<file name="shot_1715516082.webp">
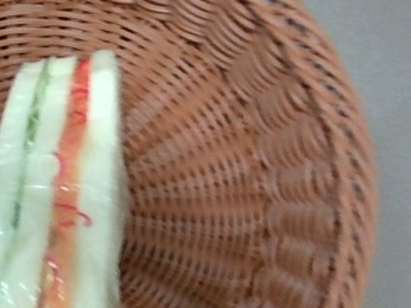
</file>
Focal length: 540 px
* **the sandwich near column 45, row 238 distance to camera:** 18.8 cm.
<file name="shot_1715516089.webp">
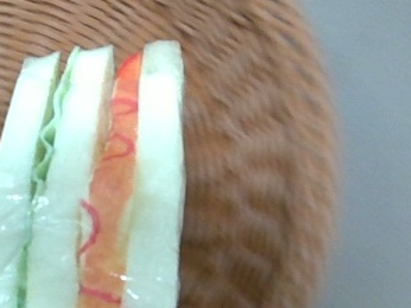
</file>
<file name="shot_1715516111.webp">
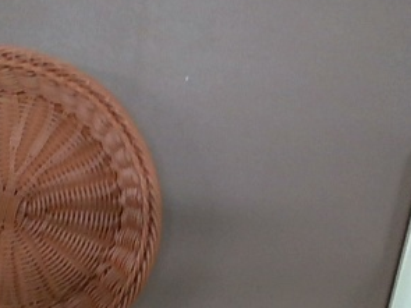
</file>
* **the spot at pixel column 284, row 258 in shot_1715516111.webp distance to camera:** 55.9 cm.
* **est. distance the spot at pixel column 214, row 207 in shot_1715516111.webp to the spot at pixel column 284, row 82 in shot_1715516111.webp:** 13.7 cm.
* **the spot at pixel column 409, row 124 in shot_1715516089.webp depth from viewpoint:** 28.2 cm.
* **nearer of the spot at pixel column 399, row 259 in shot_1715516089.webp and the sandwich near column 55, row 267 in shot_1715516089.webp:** The sandwich near column 55, row 267 in shot_1715516089.webp.
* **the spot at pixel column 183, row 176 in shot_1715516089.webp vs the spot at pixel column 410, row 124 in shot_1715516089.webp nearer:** The spot at pixel column 183, row 176 in shot_1715516089.webp.
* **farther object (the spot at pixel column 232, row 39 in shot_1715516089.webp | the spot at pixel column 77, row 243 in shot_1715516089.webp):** The spot at pixel column 232, row 39 in shot_1715516089.webp.
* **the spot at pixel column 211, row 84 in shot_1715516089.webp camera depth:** 26.1 cm.
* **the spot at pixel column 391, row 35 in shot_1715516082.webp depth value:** 29.1 cm.
